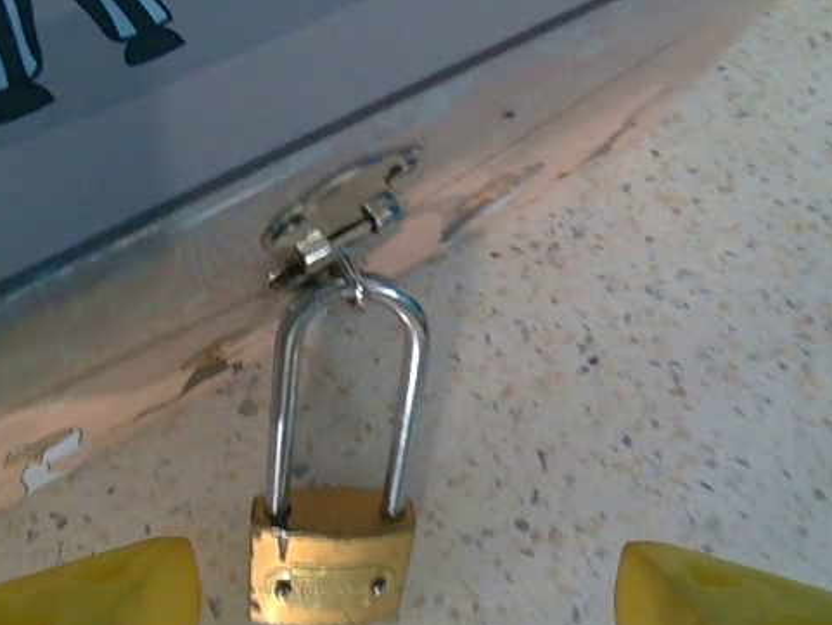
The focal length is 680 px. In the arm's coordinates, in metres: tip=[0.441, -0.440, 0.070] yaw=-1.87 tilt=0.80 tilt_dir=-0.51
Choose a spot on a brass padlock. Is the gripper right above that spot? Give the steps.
Brass padlock: at (332, 558)
Going straight down, the gripper lands at: (371, 569)
Error right in the image ≈ -0.008 m
Error up in the image ≈ 0.002 m
Image right, in the arm's axes = (cos(yaw), sin(yaw)) = (cos(-1.87), sin(-1.87)) = (-0.295, -0.956)
Image up, in the arm's axes = (-sin(yaw), cos(yaw)) = (0.956, -0.295)
Move = error right · image right + error up · image up = -0.008 · (-0.295, -0.956) + 0.002 · (0.956, -0.295) = (0.004, 0.007) m
Target = tip + move = (0.441, -0.440) + (0.004, 0.007) = (0.445, -0.433) m
Distance to move = √(0.004² + 0.007²) = 0.008 m
Lined up (within 0.02 m)? 0.008 < 0.02, so yes
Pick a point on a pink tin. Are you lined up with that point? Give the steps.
Pink tin: at (102, 106)
Going straight down, the gripper lands at: (371, 569)
Error right in the image ≈ -0.040 m
Error up in the image ≈ 0.047 m
Image right, in the arm's axes = (cos(yaw), sin(yaw)) = (cos(-1.87), sin(-1.87)) = (-0.295, -0.956)
Image up, in the arm's axes = (-sin(yaw), cos(yaw)) = (0.956, -0.295)
Move = error right · image right + error up · image up = -0.040 · (-0.295, -0.956) + 0.047 · (0.956, -0.295) = (0.057, 0.024) m
Target = tip + move = (0.441, -0.440) + (0.057, 0.024) = (0.498, -0.416) m
Distance to move = √(0.057² + 0.024²) = 0.062 m
Lined up (within 0.02 m)? 0.062 ≥ 0.02, so no
